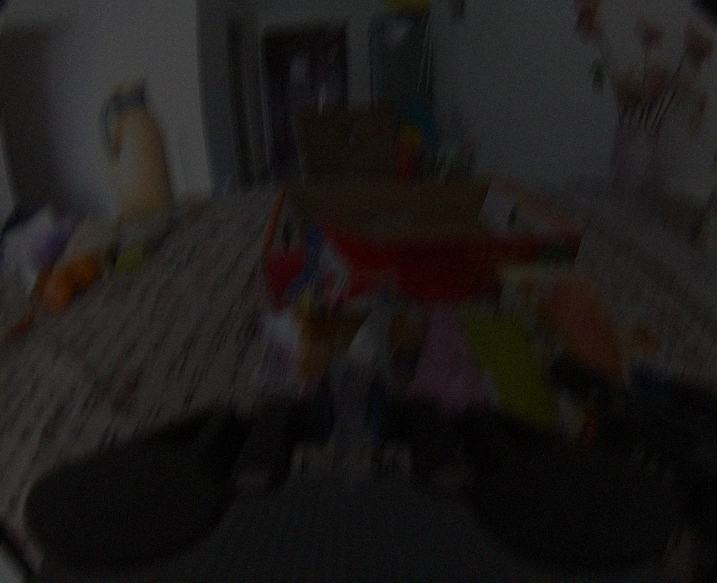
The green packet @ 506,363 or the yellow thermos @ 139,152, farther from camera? the yellow thermos
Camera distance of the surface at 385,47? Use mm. 2338 millimetres
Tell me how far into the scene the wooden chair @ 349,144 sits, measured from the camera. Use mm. 1168 millimetres
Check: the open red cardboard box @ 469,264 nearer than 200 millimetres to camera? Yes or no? no
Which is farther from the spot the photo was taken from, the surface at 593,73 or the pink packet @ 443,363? the surface at 593,73
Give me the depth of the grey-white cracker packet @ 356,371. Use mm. 126 millimetres
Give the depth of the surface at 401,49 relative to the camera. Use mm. 2341 millimetres
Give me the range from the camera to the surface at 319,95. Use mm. 4022 millimetres
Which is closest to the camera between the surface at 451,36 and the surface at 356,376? the surface at 356,376
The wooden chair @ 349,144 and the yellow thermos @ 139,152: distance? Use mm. 820 millimetres
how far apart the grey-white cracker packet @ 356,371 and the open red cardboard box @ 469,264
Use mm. 205 millimetres
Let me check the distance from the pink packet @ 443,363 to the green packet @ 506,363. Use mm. 42 millimetres
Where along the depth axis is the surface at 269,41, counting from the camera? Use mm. 3493 millimetres
